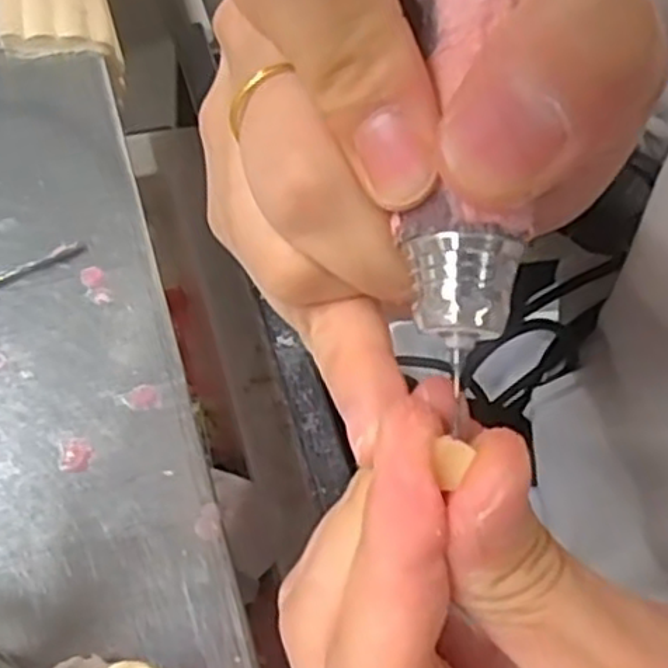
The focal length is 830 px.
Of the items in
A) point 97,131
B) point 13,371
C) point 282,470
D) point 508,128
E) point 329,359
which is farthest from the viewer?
point 282,470

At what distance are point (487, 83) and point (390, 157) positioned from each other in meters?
0.02

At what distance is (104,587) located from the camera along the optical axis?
21.1cm

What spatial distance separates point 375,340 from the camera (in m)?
0.15

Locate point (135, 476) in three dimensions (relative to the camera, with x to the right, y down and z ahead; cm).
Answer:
(-5.6, 4.0, 22.6)

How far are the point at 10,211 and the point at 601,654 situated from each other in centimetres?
21.4

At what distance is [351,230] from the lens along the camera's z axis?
135mm

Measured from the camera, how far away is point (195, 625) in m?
0.21

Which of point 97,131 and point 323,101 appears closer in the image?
point 323,101

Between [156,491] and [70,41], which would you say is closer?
[156,491]

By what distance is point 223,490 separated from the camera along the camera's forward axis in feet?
1.16

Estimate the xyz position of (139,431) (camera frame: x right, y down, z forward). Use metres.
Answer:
(-0.057, 0.028, 0.233)

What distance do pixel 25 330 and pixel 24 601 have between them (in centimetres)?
8.1

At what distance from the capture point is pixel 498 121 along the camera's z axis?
0.12 meters

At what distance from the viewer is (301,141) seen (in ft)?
0.43

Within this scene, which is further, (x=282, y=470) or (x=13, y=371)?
(x=282, y=470)

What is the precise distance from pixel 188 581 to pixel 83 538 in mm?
31

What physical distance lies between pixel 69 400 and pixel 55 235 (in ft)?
0.20

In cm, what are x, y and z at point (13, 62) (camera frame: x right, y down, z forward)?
(-11.7, -9.9, 29.0)

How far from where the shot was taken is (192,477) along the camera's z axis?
0.753ft

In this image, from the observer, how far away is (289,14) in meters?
0.12

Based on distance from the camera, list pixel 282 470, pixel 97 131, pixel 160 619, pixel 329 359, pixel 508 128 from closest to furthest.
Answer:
pixel 508 128, pixel 329 359, pixel 160 619, pixel 97 131, pixel 282 470

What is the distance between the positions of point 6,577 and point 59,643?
0.073ft
